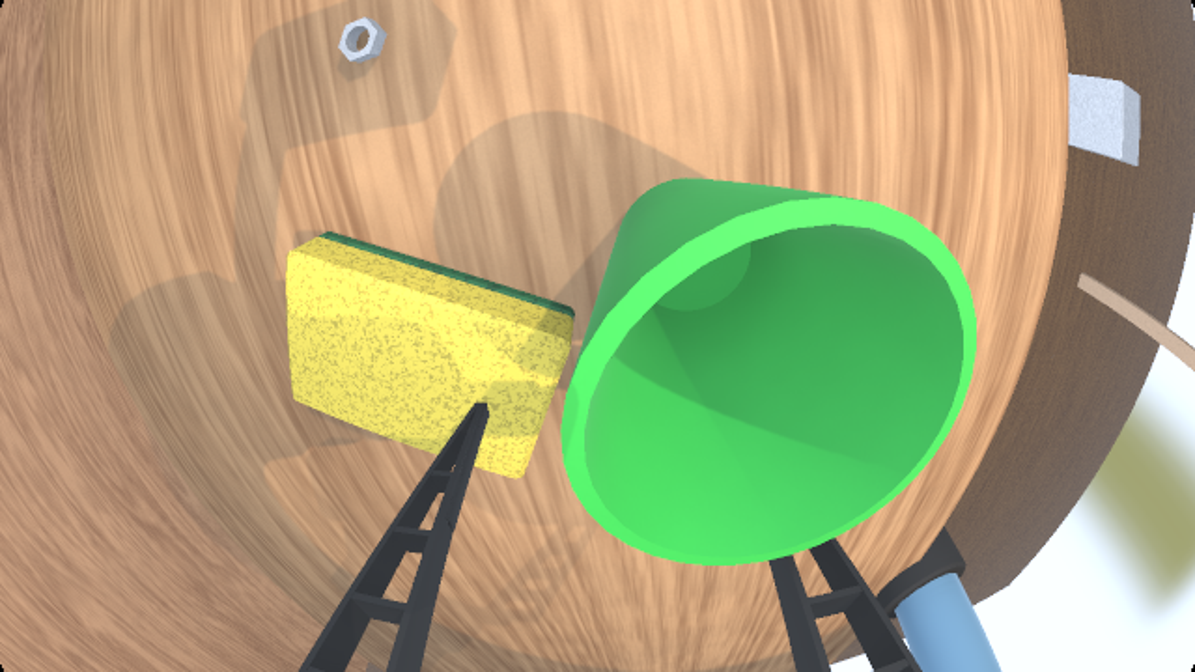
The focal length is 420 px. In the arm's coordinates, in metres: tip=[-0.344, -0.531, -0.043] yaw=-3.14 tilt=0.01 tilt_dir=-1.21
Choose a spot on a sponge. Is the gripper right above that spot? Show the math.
Sponge: at (421, 348)
Spot straight below the gripper: (604, 353)
Offset right in the image ≈ -0.056 m
Offset up in the image ≈ 0.017 m
Image right, in the arm's axes = (cos(yaw), sin(yaw)) = (cos(-3.14), sin(-3.14)) = (-1.000, -0.002)
Image up, in the arm's axes = (-sin(yaw), cos(yaw)) = (0.002, -1.000)
Move = offset right * image right + offset up * image up = -0.056 * (-1.000, -0.002) + 0.017 * (0.002, -1.000) = (0.056, -0.017) m
New position = tip + move = (-0.344, -0.531) + (0.056, -0.017) = (-0.288, -0.548) m
Distance to move = sqrt(0.056^2 + (-0.017)^2) = 0.059 m
Lined up (within 0.02 m)? 0.059 >= 0.02, so no
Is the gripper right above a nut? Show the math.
Nut: at (353, 38)
Spot straight below the gripper: (604, 353)
Offset right in the image ≈ -0.078 m
Offset up in the image ≈ 0.116 m
Image right, in the arm's axes = (cos(yaw), sin(yaw)) = (cos(-3.14), sin(-3.14)) = (-1.000, -0.002)
Image up, in the arm's axes = (-sin(yaw), cos(yaw)) = (0.002, -1.000)
Move = offset right * image right + offset up * image up = -0.078 * (-1.000, -0.002) + 0.116 * (0.002, -1.000) = (0.078, -0.116) m
New position = tip + move = (-0.344, -0.531) + (0.078, -0.116) = (-0.266, -0.647) m
Distance to move = sqrt(0.078^2 + (-0.116)^2) = 0.140 m
Lined up (within 0.02 m)? 0.140 >= 0.02, so no
